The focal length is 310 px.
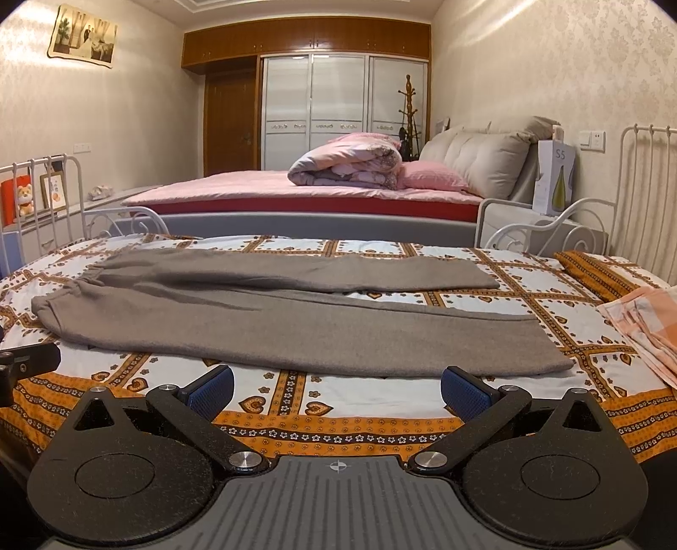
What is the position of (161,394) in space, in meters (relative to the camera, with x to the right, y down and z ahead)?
(-0.052, 0.030, 0.079)

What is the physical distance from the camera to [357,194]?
4.533ft

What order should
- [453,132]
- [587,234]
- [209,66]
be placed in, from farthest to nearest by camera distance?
[209,66], [453,132], [587,234]

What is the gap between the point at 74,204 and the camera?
1.922m

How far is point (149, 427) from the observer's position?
7.3cm

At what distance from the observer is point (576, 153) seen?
1.019 m

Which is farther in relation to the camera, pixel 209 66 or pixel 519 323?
pixel 209 66

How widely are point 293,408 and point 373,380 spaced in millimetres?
92

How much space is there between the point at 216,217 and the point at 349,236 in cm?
62.8

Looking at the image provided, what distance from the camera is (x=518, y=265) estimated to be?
702 mm

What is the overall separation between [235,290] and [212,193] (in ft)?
3.638

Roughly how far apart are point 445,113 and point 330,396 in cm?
350.4

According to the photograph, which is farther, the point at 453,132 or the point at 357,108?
the point at 357,108

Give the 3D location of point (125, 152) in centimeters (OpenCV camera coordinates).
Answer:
(-229.8, -150.2, 256.1)

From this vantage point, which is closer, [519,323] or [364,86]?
[519,323]

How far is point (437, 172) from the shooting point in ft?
4.852

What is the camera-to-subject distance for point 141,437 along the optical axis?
0.183ft

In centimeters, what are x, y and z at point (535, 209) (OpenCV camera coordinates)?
(91.9, -39.1, 122.7)

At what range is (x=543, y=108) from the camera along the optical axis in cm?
120.7

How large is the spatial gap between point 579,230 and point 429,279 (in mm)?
784

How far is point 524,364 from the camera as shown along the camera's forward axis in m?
0.334

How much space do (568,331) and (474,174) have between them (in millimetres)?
1340

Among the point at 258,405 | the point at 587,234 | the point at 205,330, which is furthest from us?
the point at 587,234
